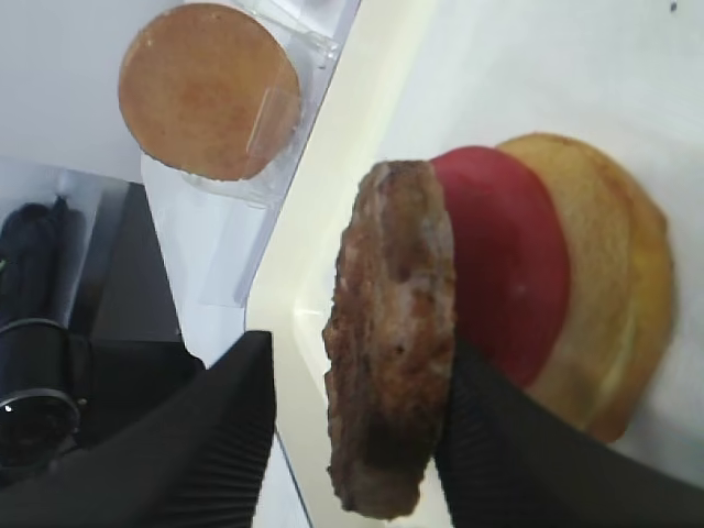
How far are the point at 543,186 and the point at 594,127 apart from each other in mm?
27

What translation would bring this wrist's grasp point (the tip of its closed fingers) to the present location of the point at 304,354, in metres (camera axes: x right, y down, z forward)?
(-0.026, 0.030, 0.154)

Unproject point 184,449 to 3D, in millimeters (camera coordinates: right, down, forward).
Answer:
(-23, 27, 72)

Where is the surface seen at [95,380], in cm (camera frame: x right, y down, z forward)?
(-20.7, 10.6, 43.1)

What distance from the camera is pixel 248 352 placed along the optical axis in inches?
4.14

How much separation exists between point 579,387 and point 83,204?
1.082 meters

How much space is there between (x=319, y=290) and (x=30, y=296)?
1.105 meters

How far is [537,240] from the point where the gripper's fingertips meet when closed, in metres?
0.057

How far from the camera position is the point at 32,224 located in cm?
126.5

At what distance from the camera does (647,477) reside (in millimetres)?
62

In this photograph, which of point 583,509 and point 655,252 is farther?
point 655,252

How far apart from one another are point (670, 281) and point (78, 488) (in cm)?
12.6

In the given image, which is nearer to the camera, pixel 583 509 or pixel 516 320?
pixel 583 509

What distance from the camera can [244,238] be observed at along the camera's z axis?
1.206 ft

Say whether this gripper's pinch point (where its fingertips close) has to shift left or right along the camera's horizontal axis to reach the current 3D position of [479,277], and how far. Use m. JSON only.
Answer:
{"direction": "right", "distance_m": 0.035}

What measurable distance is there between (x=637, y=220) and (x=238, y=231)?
0.296 meters

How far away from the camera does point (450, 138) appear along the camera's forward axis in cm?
20.5

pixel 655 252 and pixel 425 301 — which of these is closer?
pixel 425 301

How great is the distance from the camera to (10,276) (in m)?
1.223

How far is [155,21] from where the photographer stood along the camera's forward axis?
0.897ft

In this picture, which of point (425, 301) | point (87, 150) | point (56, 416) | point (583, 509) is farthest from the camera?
point (87, 150)

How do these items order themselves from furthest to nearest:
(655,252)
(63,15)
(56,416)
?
(63,15) > (56,416) > (655,252)

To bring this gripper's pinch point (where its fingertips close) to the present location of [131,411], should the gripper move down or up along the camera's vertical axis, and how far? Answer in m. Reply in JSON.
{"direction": "down", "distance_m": 0.109}

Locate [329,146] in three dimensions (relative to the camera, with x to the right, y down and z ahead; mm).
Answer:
(-12, -49, 260)

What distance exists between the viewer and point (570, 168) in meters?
0.140

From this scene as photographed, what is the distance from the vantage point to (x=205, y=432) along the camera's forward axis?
77 millimetres

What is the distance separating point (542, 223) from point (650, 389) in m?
0.047
